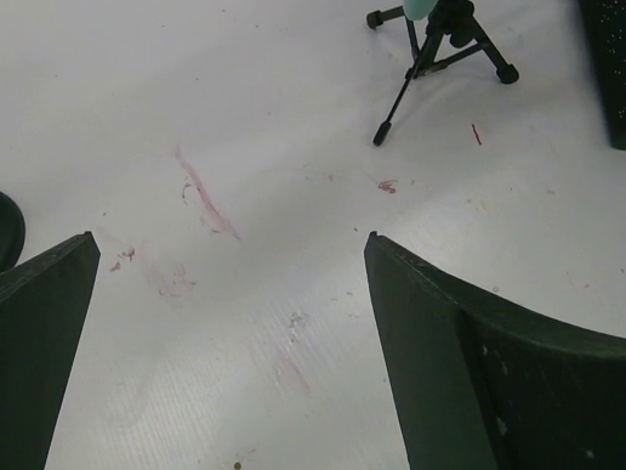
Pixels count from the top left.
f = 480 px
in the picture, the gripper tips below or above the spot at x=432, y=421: Above.
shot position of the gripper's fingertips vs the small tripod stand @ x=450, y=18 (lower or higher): Lower.
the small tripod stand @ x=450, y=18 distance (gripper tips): 33.0 cm.
